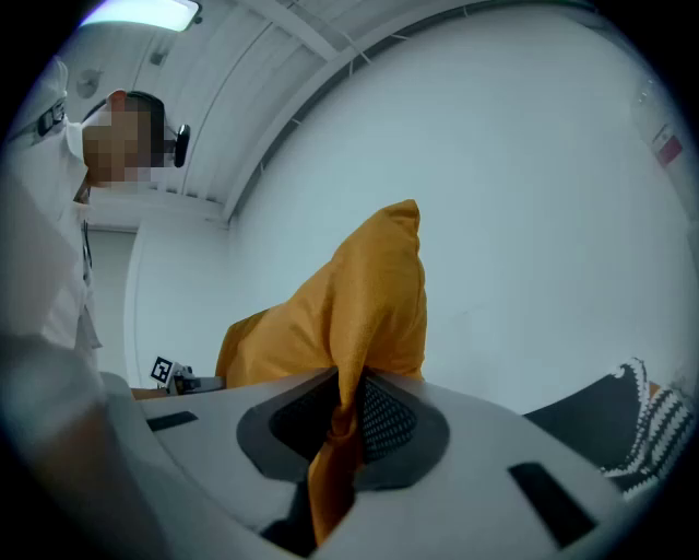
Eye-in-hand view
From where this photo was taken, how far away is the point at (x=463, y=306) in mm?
approximately 438 millimetres

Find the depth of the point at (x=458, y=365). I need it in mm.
approximately 429 millimetres

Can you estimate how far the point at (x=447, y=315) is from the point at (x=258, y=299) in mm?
approximately 1279 millimetres

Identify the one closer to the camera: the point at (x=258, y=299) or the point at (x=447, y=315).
the point at (x=447, y=315)

